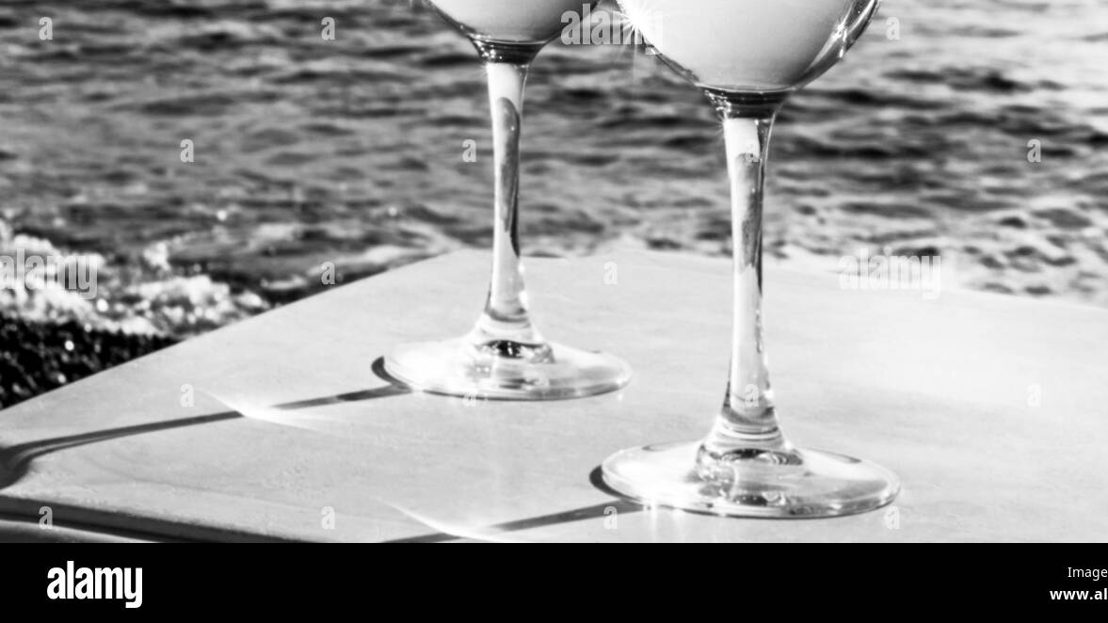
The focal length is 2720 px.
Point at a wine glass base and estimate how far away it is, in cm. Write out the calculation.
Location: (749, 481)
Endpoints: (602, 471), (898, 488)
Span in the image = √((898 − 602)² + (488 − 471)²) = 296 px
Physical span ≈ 7.2 cm
Distance from the camera = focal length × physical span / span in the image = 2720 × 7.2 / 296 = 66.2 cm
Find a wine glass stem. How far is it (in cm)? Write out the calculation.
Location: (746, 325)
Endpoints: (743, 450), (747, 117)
Span in the image = √((747 − 743)² + (450 − 117)²) = 333 px
Physical span ≈ 8.2 cm
Distance from the camera = focal length × physical span / span in the image = 2720 × 8.2 / 333 = 67.0 cm
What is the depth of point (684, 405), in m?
0.742
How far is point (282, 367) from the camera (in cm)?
76.8
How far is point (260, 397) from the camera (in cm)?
73.6
